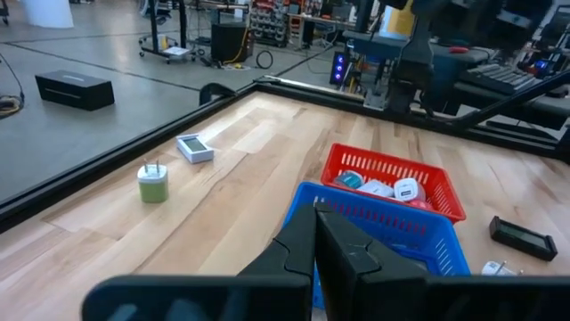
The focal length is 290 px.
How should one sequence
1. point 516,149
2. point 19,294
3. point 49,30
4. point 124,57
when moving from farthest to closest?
point 49,30 > point 124,57 > point 516,149 > point 19,294

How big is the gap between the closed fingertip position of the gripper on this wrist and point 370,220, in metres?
0.210

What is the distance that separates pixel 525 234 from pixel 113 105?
9.711ft

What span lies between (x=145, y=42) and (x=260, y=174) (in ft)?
16.097

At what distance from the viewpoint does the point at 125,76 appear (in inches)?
130.41

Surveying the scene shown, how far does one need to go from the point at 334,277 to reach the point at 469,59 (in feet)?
3.414

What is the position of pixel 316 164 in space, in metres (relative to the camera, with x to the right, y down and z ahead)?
(0.046, 0.002, 0.462)

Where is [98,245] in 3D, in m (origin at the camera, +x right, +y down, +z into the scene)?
(-0.179, 0.078, 0.270)

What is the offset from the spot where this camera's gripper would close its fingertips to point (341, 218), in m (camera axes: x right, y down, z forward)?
(0.007, -0.002, -0.020)

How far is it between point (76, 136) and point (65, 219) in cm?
217.2

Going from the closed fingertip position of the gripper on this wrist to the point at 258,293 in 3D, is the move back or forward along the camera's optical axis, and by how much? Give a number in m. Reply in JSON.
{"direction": "back", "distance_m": 0.075}

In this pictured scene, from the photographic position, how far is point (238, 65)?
14.362 feet

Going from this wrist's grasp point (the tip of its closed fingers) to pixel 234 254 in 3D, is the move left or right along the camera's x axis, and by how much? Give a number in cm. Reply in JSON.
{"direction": "left", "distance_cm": 6.2}

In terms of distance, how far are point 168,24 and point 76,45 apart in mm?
1422

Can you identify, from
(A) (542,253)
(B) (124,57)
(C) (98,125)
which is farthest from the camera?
(B) (124,57)

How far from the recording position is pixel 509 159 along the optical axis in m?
0.589

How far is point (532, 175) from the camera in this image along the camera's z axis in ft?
1.764

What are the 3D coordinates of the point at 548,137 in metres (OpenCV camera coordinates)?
(0.622, -0.061, 0.681)

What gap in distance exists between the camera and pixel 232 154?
45.5 cm

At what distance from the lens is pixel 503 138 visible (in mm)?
642

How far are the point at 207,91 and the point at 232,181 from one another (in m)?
0.331

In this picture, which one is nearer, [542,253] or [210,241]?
[210,241]

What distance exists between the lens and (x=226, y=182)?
387 mm

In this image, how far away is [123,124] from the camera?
90.14 inches

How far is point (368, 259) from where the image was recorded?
63 mm

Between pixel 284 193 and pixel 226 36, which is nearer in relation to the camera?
pixel 284 193

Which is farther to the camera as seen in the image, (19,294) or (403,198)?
(403,198)
